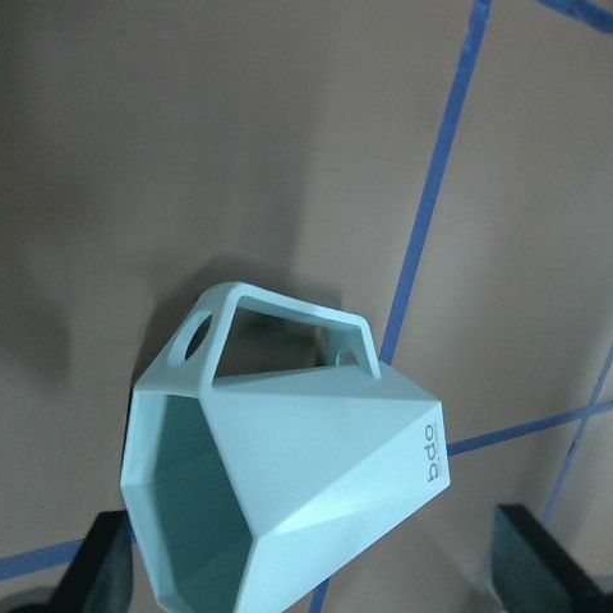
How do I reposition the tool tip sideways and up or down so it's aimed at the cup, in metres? 0.006 metres to the left, 0.005 metres up
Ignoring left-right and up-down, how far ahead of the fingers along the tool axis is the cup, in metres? about 0.011 metres
